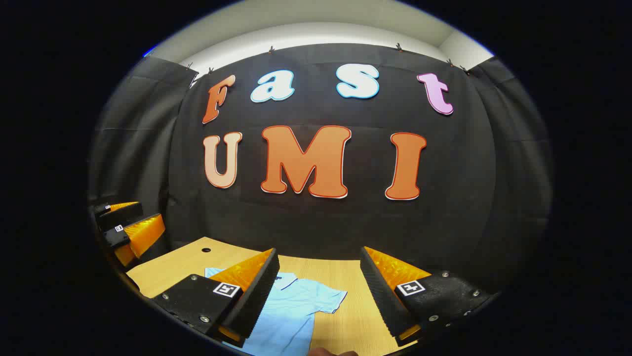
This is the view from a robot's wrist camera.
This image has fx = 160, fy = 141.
d(the spot at 333,63, the spot at 405,76) (m): 0.36
the spot at 308,68 to the spot at 202,111 straight line (m): 0.63
camera range to the spot at 390,142 (m): 0.56
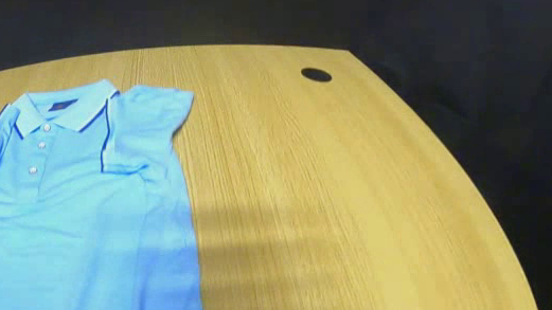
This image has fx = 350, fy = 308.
d(the spot at 321,81, the spot at 391,62) (m): 0.25
the spot at 45,54 to the spot at 335,115 straight line (m): 0.53
camera range to the spot at 335,115 (m): 0.48
